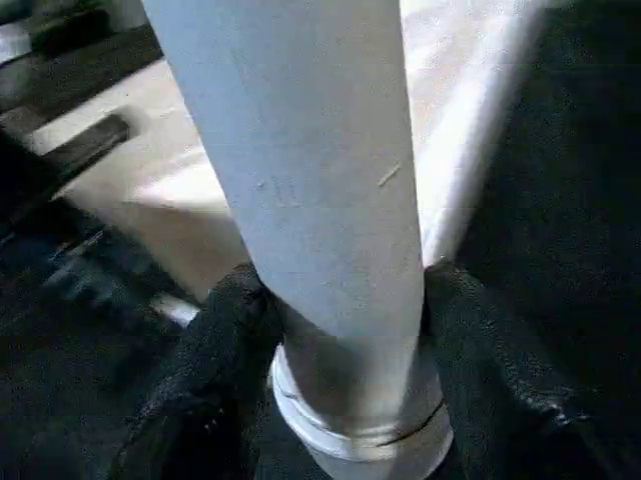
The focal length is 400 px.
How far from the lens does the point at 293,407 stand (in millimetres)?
108

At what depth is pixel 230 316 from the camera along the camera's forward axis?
0.077 meters

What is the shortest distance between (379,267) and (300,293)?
1.7cm

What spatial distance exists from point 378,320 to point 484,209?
0.140 m

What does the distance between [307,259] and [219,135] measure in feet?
0.090

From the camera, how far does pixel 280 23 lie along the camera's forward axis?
53mm

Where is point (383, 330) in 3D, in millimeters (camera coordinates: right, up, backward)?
(14, -19, -86)

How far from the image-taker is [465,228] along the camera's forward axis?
19.2 cm

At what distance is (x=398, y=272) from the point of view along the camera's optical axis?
0.263 ft

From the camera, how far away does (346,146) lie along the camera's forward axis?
0.209 ft

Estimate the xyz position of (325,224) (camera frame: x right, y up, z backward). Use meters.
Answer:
(0.001, 0.003, -0.070)

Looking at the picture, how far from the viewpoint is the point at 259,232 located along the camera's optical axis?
0.076 m

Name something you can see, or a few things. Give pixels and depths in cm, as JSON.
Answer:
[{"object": "white tapered round plastic leg", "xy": [300, 191], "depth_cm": 6.7}]

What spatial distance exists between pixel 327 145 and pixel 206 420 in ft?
0.155

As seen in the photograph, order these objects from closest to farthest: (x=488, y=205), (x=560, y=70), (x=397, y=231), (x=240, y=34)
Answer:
(x=240, y=34), (x=397, y=231), (x=488, y=205), (x=560, y=70)

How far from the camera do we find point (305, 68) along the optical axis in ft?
0.185

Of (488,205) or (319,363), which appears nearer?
(319,363)

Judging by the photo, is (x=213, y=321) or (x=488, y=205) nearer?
(x=213, y=321)
